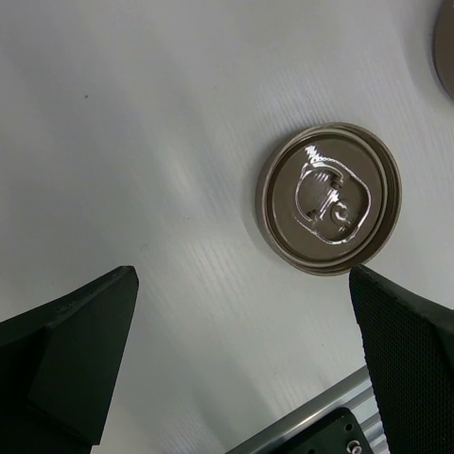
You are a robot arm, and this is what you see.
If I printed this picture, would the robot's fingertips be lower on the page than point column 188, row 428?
No.
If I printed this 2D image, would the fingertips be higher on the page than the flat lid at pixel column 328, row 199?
No.
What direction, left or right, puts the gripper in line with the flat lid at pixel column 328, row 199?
Looks like right.
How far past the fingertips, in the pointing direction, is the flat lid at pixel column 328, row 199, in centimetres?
I'd say 12.4 cm.
